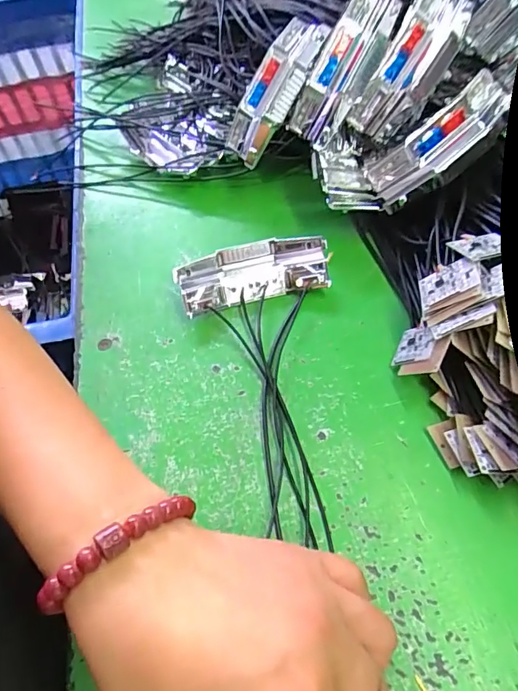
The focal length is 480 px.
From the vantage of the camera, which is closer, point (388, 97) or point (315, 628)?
point (315, 628)

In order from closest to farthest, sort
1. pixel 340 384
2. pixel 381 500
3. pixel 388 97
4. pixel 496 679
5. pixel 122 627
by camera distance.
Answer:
pixel 122 627 < pixel 496 679 < pixel 381 500 < pixel 340 384 < pixel 388 97

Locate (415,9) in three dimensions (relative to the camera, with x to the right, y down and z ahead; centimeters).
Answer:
(9.7, -20.7, 30.9)

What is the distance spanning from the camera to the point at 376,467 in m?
0.25

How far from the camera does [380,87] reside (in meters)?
0.32

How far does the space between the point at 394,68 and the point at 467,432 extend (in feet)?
0.76

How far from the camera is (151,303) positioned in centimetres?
32.9

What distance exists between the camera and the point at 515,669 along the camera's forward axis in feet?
0.65

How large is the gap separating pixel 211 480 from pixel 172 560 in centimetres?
9.1

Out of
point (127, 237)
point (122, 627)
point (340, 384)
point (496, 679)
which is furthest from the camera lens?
point (127, 237)

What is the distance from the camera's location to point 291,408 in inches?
10.88

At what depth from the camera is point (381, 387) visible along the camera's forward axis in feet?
0.92

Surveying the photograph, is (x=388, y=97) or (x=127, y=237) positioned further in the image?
(x=127, y=237)

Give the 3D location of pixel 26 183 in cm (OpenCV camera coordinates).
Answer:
(-43.1, -29.8, 89.5)

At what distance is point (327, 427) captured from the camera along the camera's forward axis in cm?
26.8

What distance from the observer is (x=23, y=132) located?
2.756 feet

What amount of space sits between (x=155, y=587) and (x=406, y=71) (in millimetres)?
326

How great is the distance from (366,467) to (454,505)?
0.05 metres

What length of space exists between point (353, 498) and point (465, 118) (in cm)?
23.6

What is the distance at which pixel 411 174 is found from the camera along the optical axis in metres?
0.31

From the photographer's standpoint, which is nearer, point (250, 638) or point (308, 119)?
point (250, 638)

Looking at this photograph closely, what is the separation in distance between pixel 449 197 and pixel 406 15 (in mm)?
115

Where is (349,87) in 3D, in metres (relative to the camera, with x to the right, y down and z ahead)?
(0.058, -0.165, 0.318)
